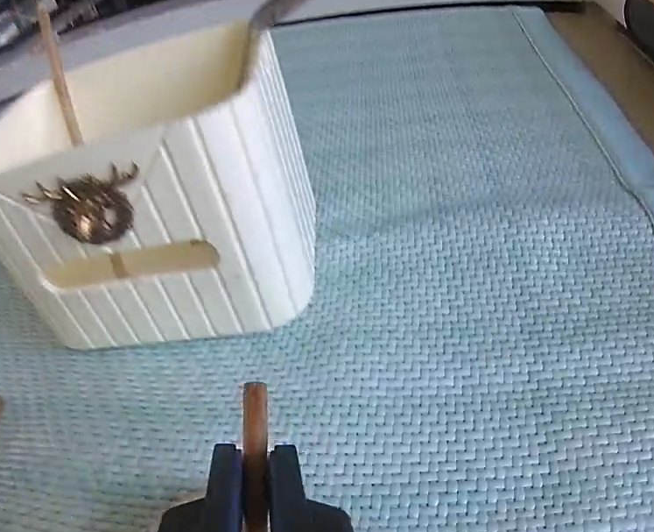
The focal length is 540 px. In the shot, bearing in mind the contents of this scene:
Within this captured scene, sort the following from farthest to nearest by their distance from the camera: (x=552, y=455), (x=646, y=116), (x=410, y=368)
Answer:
1. (x=646, y=116)
2. (x=410, y=368)
3. (x=552, y=455)

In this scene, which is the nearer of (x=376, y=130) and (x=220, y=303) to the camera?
(x=220, y=303)

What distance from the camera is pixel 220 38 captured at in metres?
0.285

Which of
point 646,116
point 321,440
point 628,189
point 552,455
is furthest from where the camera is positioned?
point 646,116

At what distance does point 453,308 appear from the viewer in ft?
0.885

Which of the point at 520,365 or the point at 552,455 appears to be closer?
the point at 552,455

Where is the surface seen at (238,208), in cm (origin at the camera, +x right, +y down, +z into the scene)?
(-3.7, -2.4, 22.4)

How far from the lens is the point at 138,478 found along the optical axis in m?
0.222

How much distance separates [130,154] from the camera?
0.659 feet

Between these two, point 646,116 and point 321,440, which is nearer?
point 321,440

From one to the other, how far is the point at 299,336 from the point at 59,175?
0.141 meters

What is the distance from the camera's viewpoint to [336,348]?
10.25 inches

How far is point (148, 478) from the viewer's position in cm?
22.1

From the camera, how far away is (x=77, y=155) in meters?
0.200

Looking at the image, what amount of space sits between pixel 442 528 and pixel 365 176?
241mm

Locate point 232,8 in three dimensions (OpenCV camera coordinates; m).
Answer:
(-0.109, -0.329, 0.623)

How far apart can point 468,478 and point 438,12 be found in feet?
1.813

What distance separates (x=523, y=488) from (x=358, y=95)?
0.360 meters

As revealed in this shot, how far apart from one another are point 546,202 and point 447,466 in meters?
0.177

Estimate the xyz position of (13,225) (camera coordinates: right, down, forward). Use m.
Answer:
(-0.146, -0.022, 0.223)

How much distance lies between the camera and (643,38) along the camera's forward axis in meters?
0.429

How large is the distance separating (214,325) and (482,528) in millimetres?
164

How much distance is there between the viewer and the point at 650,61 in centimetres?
44.9
